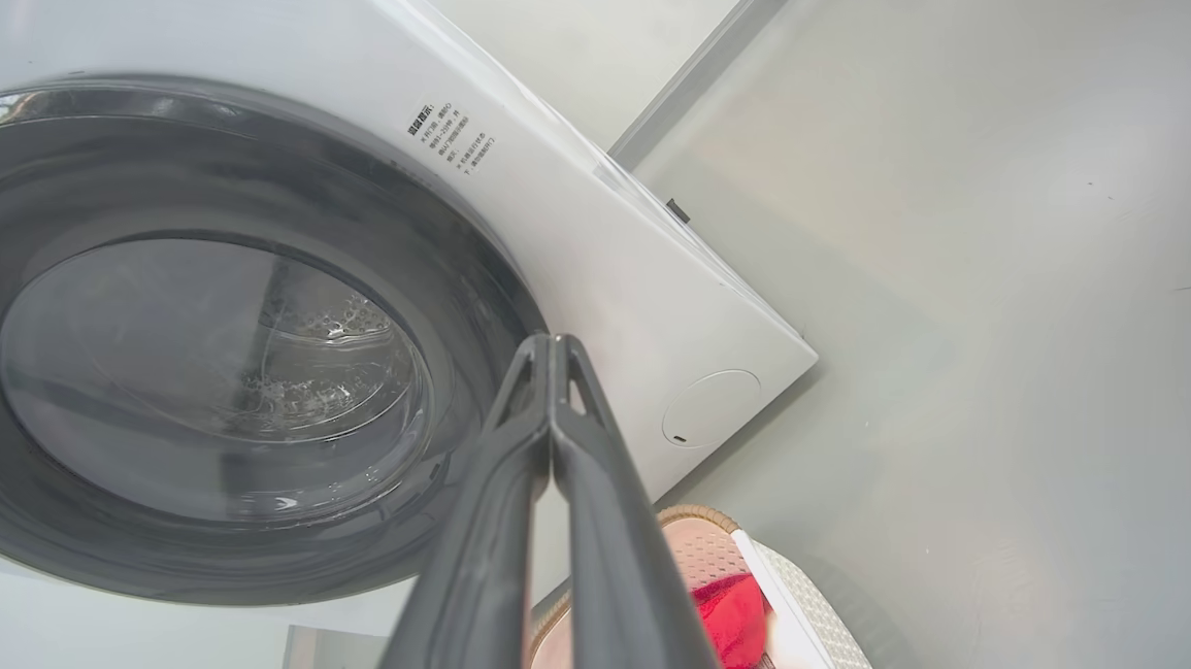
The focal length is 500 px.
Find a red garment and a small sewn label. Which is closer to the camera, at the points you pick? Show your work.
Red garment: at (729, 600), depth ≈ 44.9 cm
Small sewn label: at (444, 129), depth ≈ 31.6 cm
Comparison: 31.6 < 44.9
Closer: small sewn label
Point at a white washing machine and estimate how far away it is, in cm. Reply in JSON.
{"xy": [262, 213], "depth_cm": 30.8}
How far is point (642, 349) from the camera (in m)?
0.458
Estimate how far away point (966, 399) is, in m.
0.426
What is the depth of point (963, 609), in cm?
36.5
